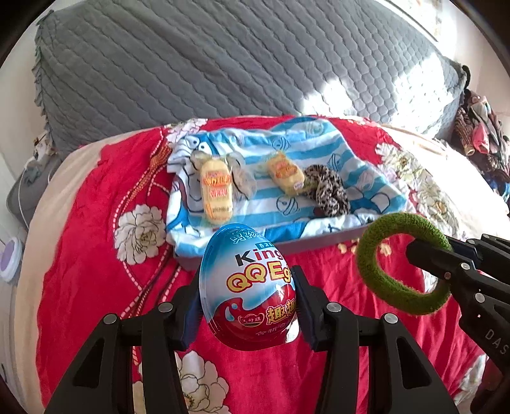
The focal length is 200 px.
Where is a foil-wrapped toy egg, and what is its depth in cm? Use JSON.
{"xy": [245, 279], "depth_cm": 8.3}
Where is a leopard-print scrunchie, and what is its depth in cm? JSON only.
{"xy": [328, 191], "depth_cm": 25.9}
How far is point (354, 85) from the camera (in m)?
0.50
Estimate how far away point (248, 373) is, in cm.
15.9
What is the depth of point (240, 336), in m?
0.08
